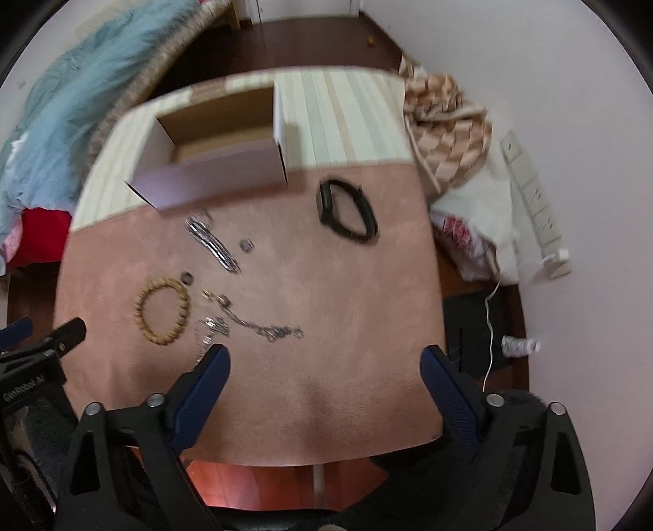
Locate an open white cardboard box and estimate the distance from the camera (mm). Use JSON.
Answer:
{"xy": [212, 175], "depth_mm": 233}

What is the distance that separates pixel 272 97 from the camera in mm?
256

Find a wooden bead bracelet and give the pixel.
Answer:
[163, 311]

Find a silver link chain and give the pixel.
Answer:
(212, 244)

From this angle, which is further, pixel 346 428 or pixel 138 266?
pixel 138 266

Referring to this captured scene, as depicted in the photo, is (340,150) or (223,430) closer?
(223,430)

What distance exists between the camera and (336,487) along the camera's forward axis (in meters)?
0.548

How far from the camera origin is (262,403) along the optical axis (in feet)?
0.702

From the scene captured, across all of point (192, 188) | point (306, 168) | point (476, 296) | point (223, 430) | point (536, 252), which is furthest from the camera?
point (476, 296)

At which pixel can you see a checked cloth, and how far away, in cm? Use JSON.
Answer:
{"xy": [449, 119], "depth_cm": 57.3}

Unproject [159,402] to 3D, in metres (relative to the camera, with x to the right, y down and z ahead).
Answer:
(-0.055, 0.042, 0.063)

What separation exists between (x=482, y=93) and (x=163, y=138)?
3.027 feet

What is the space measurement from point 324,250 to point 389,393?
156mm

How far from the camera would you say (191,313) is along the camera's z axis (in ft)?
0.769

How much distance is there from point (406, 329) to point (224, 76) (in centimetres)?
153.6

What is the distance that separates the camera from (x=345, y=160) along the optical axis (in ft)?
0.924

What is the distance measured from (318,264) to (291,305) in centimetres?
4.9

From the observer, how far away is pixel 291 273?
24.6cm

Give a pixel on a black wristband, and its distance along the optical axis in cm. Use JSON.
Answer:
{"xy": [347, 213], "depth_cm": 26.3}

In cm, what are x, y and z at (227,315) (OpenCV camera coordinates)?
(-9.7, 3.7, 23.5)

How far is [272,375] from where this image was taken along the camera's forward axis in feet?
0.725

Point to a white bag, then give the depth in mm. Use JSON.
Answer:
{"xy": [482, 213], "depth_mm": 538}

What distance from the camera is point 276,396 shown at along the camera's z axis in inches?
8.51
